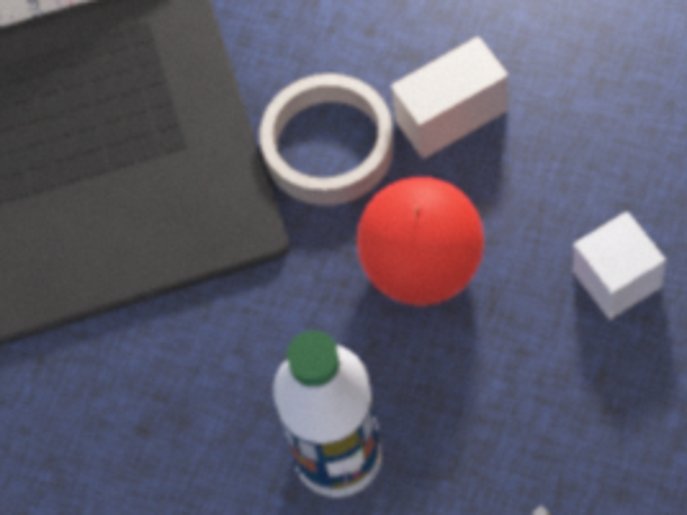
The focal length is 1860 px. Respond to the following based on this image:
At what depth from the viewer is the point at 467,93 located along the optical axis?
1272 mm

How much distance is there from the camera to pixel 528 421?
1.218 metres

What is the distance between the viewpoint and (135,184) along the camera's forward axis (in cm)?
130.7

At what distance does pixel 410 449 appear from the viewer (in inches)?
47.90

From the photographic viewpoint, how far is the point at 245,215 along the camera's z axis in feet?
4.227

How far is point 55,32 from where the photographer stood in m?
1.369

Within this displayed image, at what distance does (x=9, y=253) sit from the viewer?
4.237ft
